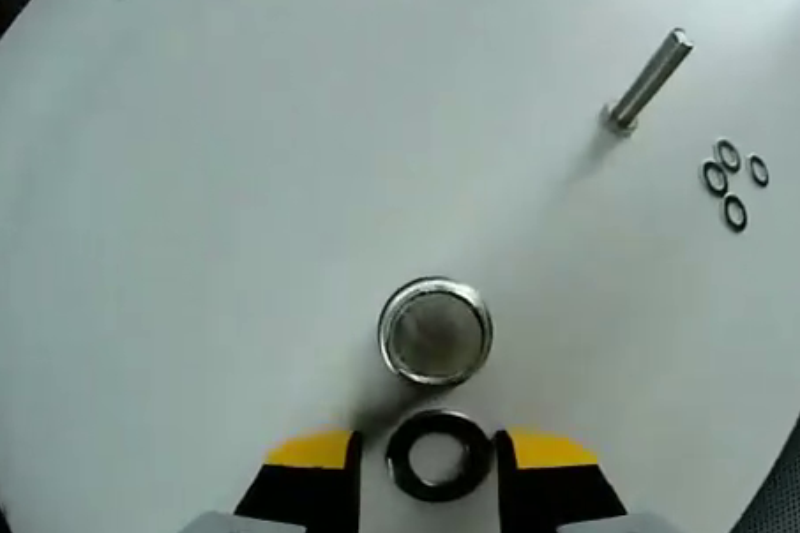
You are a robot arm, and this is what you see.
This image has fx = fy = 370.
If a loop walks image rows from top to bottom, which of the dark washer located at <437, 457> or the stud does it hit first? The stud
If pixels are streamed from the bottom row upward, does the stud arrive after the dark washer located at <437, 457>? Yes
